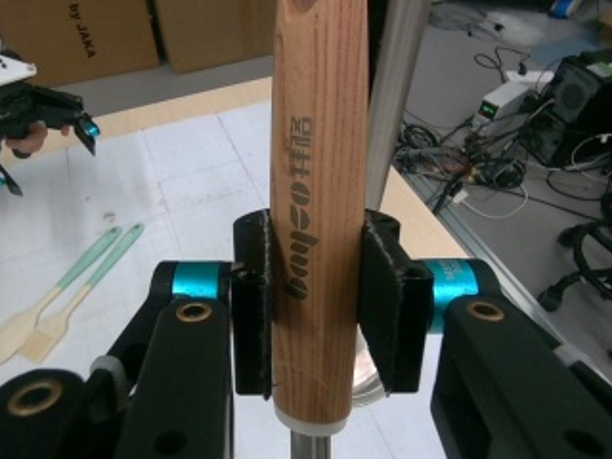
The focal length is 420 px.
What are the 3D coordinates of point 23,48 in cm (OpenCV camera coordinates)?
(-119.6, -76.9, 165.1)

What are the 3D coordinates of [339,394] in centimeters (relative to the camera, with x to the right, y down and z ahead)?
(0.8, 4.2, 10.6)

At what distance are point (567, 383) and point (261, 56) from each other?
217.0 centimetres

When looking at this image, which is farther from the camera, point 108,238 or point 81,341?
point 108,238

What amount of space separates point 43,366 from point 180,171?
315 millimetres

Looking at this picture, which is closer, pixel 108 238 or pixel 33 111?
pixel 33 111

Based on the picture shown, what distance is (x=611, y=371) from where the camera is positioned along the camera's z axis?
1102 mm

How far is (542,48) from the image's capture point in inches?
81.90

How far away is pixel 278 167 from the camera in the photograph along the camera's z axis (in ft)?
0.30

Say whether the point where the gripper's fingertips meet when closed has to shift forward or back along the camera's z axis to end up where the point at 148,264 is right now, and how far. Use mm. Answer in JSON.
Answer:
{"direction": "forward", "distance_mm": 389}

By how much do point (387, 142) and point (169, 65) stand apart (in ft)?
6.61

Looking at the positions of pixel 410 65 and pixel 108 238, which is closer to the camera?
pixel 410 65

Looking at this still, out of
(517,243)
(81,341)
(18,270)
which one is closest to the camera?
(81,341)

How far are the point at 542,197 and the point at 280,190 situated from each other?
5.270ft

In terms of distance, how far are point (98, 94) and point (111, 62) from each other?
176mm

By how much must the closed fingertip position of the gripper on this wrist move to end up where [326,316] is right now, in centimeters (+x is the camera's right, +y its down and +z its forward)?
(0.6, 1.4, -1.7)

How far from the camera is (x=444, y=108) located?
1791 millimetres

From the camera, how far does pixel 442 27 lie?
2.24 metres

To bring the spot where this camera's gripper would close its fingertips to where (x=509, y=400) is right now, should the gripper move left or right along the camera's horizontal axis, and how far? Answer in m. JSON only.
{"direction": "right", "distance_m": 0.026}

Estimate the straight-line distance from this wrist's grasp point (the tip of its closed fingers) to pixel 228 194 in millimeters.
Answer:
485

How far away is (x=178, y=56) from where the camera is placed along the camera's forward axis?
1.85 meters

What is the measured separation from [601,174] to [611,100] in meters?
0.28

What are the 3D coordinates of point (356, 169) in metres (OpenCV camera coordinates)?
(0.011, -0.013, 0.090)

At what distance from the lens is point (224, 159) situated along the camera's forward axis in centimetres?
62.7

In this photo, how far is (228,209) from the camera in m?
0.56

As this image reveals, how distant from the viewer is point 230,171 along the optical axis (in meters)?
0.61

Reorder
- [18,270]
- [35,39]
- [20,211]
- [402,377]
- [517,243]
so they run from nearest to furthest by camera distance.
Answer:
[402,377] < [18,270] < [20,211] < [517,243] < [35,39]
